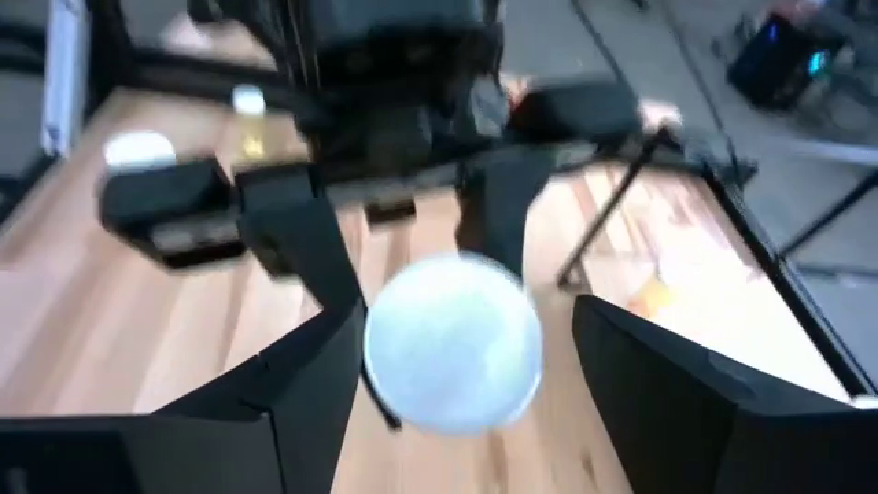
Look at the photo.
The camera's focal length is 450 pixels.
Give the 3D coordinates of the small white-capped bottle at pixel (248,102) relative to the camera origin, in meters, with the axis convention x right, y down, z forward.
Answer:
(-0.176, -0.132, 0.415)
